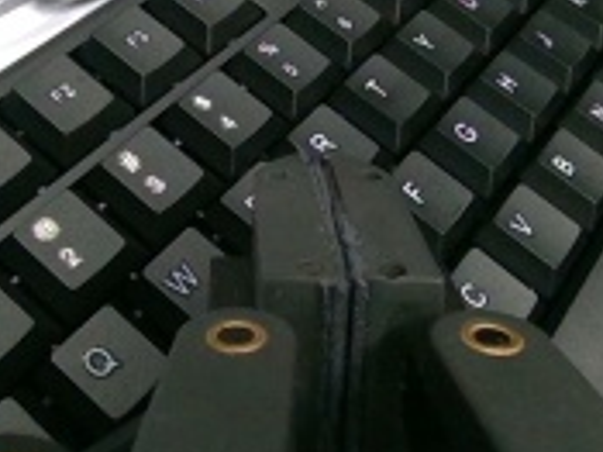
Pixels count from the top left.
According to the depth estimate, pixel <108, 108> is 13.0 cm from the camera.
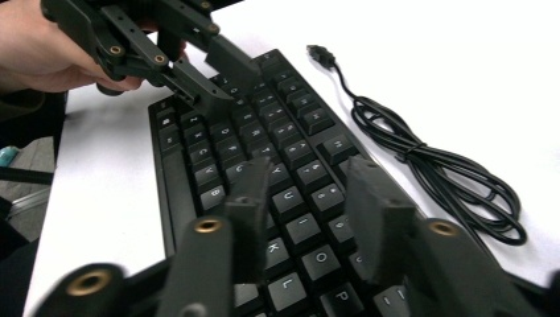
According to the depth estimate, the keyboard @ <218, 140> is 19.7 cm from the camera.
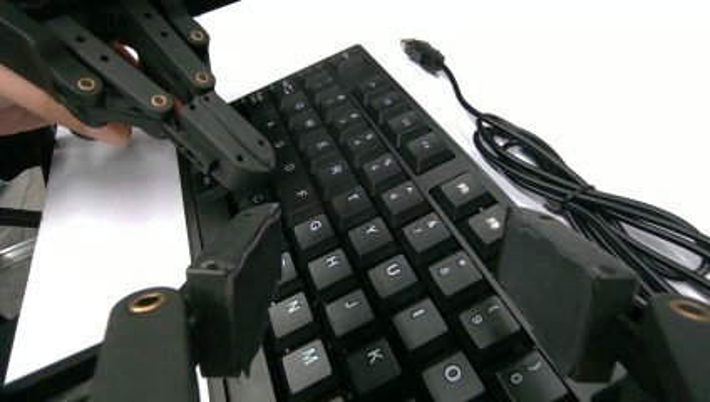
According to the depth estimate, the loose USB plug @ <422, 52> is 22.2 cm from the camera.
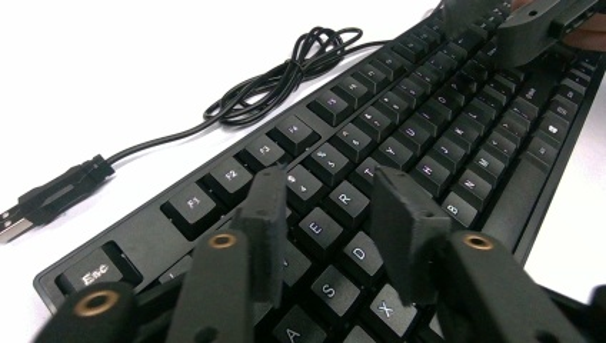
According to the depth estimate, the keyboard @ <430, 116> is 16.7 cm from the camera.
